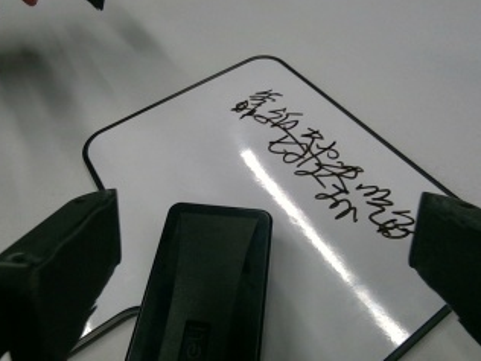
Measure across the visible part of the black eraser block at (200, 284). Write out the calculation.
Physical size ~ 4.9 cm
Edges: (147, 280), (265, 291)
Size in the image = sqrt((265 - 147)**2 + (291 - 280)**2) = 119 px
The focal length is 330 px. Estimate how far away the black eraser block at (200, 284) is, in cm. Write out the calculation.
Distance = focal length * physical size / size in the image = 330 * 4.9 / 119 = 13.6 cm
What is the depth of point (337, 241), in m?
0.171
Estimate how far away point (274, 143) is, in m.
0.211
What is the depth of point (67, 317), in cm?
6.9
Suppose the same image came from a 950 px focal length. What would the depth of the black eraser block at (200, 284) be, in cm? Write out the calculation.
Distance = focal length * physical size / size in the image = 950 * 4.9 / 119 = 39.1 cm
